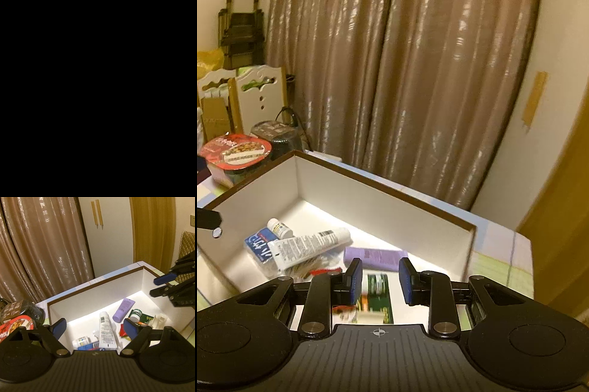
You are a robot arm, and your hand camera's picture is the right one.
Prompt: Estimate how far from the lens the dark container near (275, 135) is.
Response: 18.4 inches

Prompt: What distance is the red-lidded noodle bowl near (236, 152) from the camera at?
Response: 15.3 inches

Prompt: Which is the far one, the spot at (514, 59) or the spot at (287, 257)?
Response: the spot at (514, 59)

